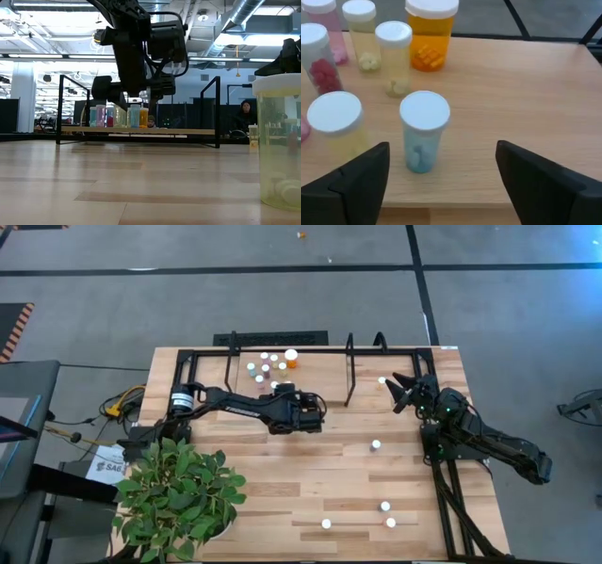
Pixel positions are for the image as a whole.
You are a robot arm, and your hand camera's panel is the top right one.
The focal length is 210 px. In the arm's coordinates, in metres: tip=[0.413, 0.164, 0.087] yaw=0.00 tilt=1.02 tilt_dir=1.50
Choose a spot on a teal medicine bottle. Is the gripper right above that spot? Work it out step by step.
Teal medicine bottle: at (423, 132)
Where the gripper would land: (430, 183)
Gap right in the picture ≈ -0.011 m
Gap up in the picture ≈ 0.004 m
Picture right, in the arm's axes = (cos(yaw), sin(yaw)) = (cos(0.00), sin(0.00)) = (1.000, 0.000)
Picture up, in the arm's axes = (-sin(yaw), cos(yaw)) = (0.000, 1.000)
Move = gap right × picture right + gap up × picture up = -0.011 × (1.000, 0.000) + 0.004 × (0.000, 1.000) = (-0.011, 0.004) m
New position = tip + move = (0.413, 0.164) + (-0.011, 0.004) = (0.402, 0.168) m
Distance to move = √((-0.011)² + 0.004²) = 0.012 m
Lined up (within 0.02 m)? 0.012 < 0.02, so yes
